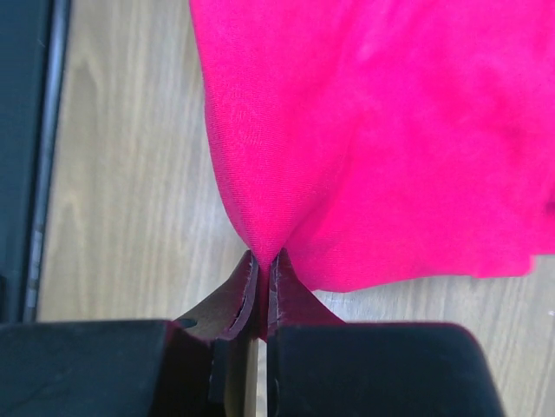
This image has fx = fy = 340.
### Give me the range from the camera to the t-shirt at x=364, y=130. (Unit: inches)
8.6 in

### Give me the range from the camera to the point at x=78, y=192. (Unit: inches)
10.4 in

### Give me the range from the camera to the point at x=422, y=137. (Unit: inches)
8.7 in

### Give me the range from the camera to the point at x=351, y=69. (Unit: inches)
8.6 in

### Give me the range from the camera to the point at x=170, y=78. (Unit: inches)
9.8 in

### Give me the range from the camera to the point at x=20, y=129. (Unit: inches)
10.4 in

